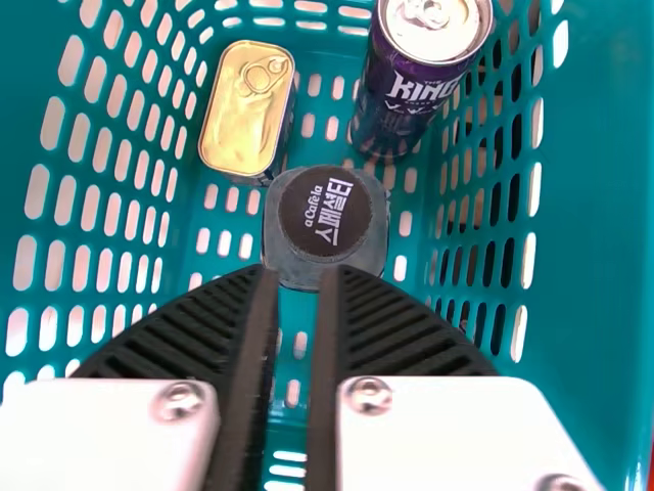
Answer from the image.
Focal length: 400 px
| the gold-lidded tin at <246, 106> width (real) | 5.5 cm |
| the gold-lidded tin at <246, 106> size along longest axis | 10.2 cm |
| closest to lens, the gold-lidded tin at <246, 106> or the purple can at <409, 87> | the purple can |
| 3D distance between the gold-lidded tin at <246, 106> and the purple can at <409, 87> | 13.1 cm |
